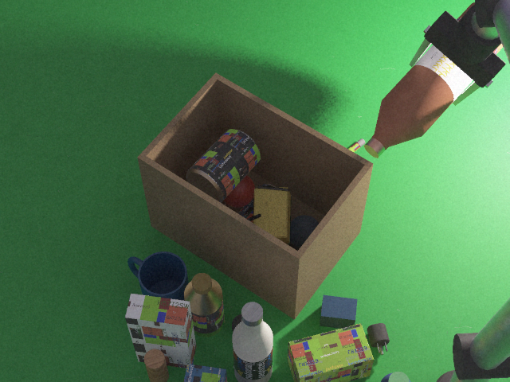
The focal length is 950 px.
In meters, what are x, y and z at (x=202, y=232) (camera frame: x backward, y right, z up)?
(-1.525, -0.083, -0.067)

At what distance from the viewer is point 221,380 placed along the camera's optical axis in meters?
1.429

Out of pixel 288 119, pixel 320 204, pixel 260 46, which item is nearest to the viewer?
pixel 288 119

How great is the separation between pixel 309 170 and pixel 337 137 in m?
0.193

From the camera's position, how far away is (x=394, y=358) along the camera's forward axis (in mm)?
1525

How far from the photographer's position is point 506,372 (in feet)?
4.238

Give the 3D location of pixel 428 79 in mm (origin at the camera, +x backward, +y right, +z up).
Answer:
(-1520, 276, 177)

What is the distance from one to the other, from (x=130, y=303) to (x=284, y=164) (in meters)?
0.385

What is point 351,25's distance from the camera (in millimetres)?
1879

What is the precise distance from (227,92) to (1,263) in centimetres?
48.1

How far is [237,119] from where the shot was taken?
1.594 m

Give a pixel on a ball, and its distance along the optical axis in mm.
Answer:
(302,229), 1580 mm

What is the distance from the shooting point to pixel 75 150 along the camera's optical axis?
68.12 inches

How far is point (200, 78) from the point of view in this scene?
5.950ft

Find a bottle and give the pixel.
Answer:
[205, 305]

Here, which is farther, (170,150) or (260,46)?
(260,46)

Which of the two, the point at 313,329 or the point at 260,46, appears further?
the point at 260,46

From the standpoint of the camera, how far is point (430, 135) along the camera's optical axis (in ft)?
5.723

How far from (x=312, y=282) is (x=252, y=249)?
0.446 feet
